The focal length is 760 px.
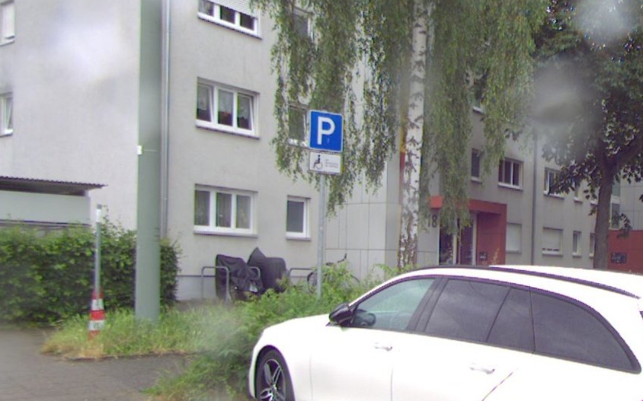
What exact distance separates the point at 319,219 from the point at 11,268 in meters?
11.3

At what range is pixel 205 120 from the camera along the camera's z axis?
20.8 m

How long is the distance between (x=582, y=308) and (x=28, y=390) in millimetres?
5733

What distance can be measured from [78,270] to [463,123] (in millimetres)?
7633

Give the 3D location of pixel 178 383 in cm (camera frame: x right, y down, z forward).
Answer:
(-135, 170, 754)

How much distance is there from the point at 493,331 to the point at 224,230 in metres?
17.0

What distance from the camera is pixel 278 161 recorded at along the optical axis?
12.4 m

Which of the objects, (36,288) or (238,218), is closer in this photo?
(36,288)

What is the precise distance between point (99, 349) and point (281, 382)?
4.19m

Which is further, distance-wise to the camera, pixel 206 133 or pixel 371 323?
pixel 206 133

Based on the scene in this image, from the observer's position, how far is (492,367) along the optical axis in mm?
4252

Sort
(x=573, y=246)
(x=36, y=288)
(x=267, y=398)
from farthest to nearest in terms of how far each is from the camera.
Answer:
(x=573, y=246)
(x=36, y=288)
(x=267, y=398)

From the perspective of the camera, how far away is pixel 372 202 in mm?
22272

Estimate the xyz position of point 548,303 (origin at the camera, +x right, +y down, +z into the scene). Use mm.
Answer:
(1310, 566, 4208)

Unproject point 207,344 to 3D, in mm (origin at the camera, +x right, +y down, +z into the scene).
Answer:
(-1113, 1393, 7800)

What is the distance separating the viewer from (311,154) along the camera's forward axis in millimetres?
8703

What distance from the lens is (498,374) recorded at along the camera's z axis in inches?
165

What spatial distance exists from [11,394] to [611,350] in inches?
232

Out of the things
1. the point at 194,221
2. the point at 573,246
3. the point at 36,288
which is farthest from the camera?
the point at 573,246

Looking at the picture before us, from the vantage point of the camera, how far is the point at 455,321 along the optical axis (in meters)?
4.69

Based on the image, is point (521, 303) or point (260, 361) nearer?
point (521, 303)

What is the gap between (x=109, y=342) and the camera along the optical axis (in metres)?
10.1

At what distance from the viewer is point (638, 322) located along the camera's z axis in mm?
3685
